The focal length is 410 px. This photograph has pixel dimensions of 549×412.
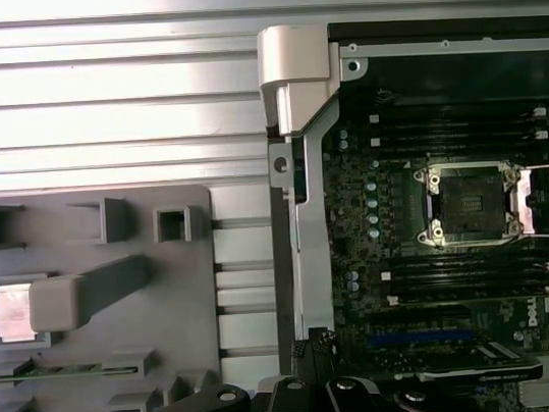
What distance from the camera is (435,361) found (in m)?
0.302

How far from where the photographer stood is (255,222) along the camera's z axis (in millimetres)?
379

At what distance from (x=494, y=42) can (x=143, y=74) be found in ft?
0.984

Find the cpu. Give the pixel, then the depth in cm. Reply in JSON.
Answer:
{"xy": [3, 315], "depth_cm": 36.0}

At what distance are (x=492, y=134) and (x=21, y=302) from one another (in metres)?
0.444

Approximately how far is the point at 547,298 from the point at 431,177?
0.153 metres

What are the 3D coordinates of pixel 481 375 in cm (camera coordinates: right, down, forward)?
(14.9, 12.2, 28.5)

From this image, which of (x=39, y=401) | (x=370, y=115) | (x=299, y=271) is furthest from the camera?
(x=39, y=401)

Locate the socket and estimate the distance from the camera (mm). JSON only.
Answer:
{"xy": [468, 204], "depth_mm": 355}

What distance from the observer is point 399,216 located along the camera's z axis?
35.2 cm

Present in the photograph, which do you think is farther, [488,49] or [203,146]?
[203,146]

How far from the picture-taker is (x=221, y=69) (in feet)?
1.250

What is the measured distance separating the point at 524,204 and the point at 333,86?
0.240 metres

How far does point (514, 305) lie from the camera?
0.356m

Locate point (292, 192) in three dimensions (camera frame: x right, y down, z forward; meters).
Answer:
(0.010, -0.008, 0.226)

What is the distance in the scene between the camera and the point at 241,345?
37.9 cm

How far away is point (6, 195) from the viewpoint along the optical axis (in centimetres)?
38.6

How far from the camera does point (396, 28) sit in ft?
0.685

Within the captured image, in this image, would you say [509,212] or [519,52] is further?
[509,212]
